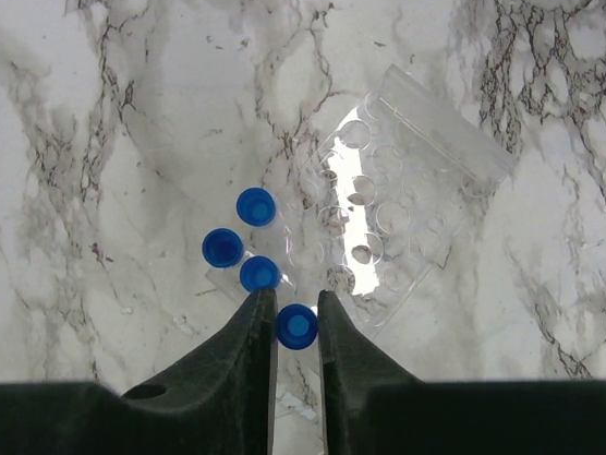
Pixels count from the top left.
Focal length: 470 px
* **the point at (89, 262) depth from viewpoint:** 246 millimeters
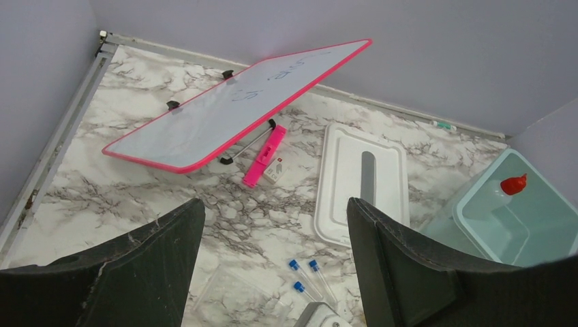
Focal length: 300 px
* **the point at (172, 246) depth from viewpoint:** 105 millimeters
